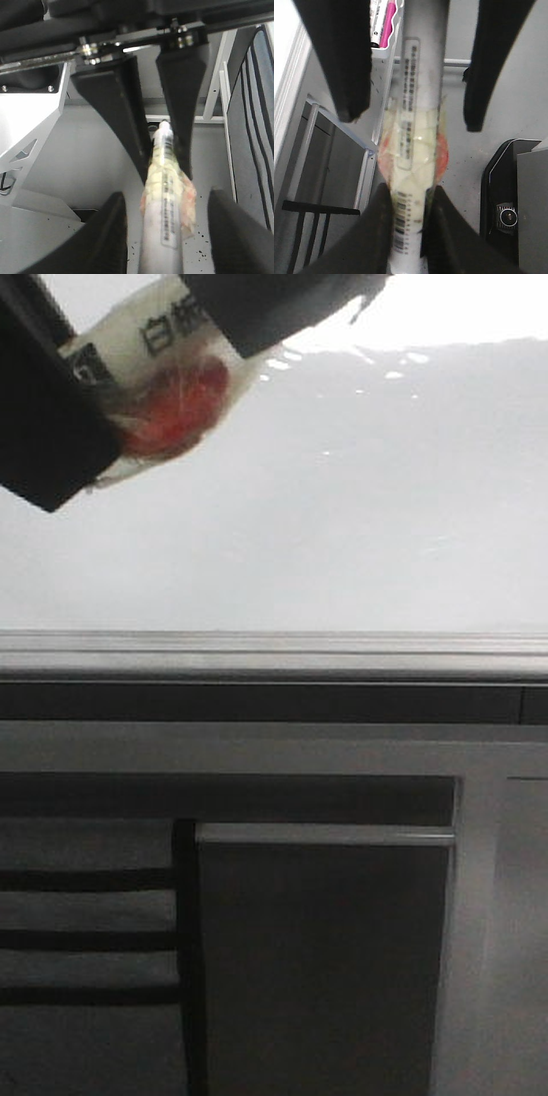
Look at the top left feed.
Operator: To aim at the marker near (166, 197), must I shift up or down in what my camera sees?
Robot: up
